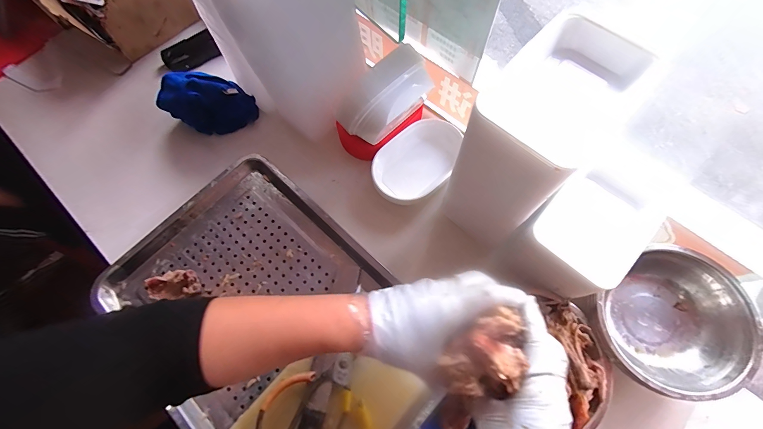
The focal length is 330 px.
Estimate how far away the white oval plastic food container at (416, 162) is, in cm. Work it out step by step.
Endpoints: (379, 193), (457, 128)
Actual span: about 18.4 cm
Apparent span = sqrt((457 - 379)^2 + (193 - 128)^2) = 102 px
Depth = focal length * actual span / apparent span = 330 * 18.4 / 102 = 59.5 cm
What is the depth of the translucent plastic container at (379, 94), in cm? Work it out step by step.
Endpoints: (346, 130), (423, 60)
Actual span: about 17.2 cm
Apparent span = sqrt((423 - 346)^2 + (130 - 60)^2) = 104 px
Depth = focal length * actual span / apparent span = 330 * 17.2 / 104 = 54.6 cm
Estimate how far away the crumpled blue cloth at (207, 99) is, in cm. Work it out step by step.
Endpoints: (160, 83), (259, 116)
Actual span: about 19.9 cm
Apparent span = sqrt((259 - 160)^2 + (116 - 83)^2) = 104 px
Depth = focal length * actual span / apparent span = 330 * 19.9 / 104 = 63.1 cm
